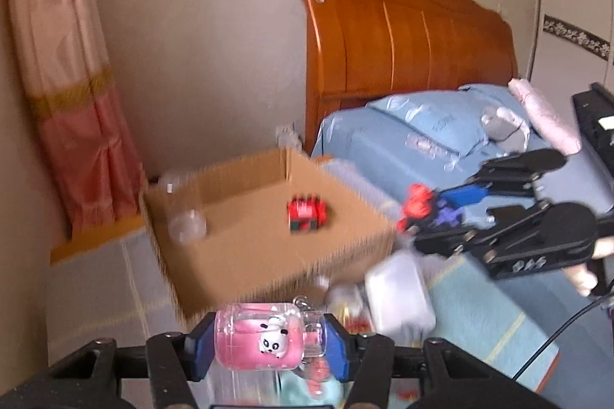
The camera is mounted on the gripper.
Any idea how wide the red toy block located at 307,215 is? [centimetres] 5.3 cm
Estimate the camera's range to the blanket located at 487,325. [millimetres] 315 mm
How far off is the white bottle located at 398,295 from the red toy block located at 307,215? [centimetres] 15.8 cm
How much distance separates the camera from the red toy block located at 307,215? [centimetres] 40.0 cm
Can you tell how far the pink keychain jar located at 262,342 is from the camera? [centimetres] 12.2 cm
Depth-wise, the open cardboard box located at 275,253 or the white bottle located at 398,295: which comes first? The white bottle
